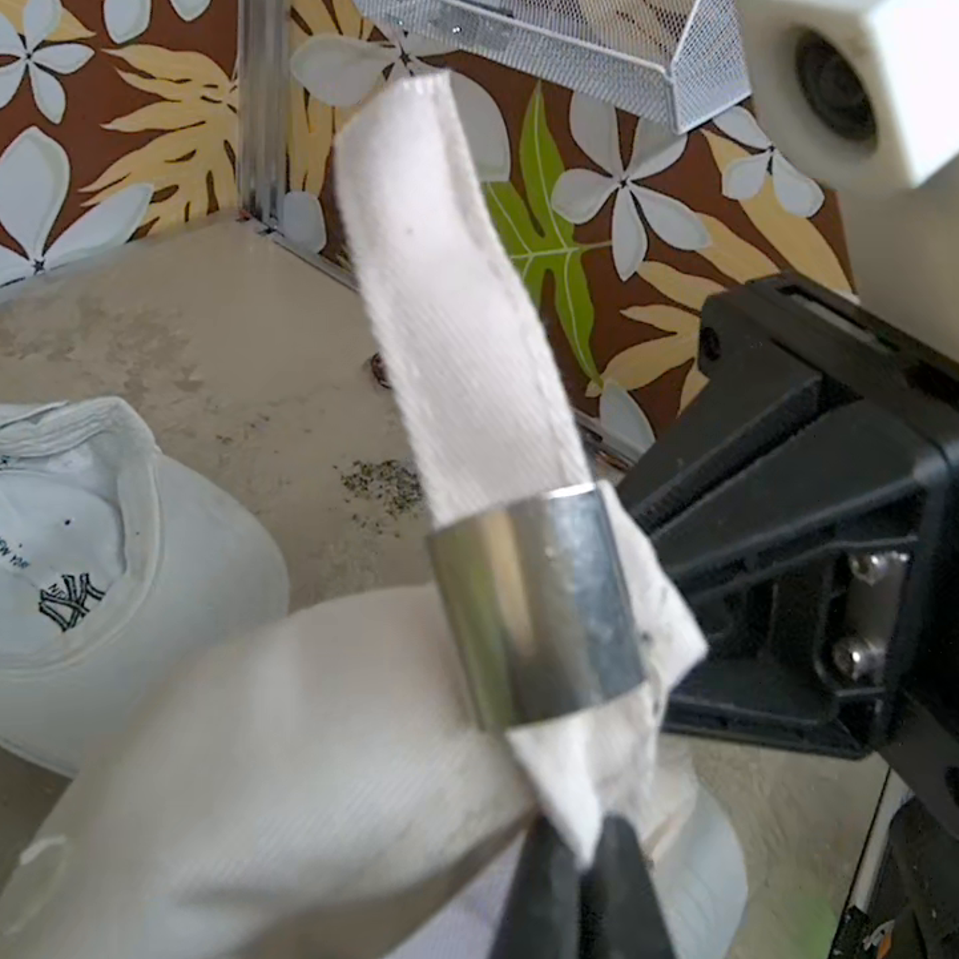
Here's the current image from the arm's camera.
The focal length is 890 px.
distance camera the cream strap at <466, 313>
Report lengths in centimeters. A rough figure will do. 9 centimeters
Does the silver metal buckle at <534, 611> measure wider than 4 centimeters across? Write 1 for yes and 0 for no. 0
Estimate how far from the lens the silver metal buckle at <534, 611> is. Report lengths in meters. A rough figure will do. 0.09 meters
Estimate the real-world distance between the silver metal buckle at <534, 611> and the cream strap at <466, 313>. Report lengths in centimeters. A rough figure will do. 3 centimeters
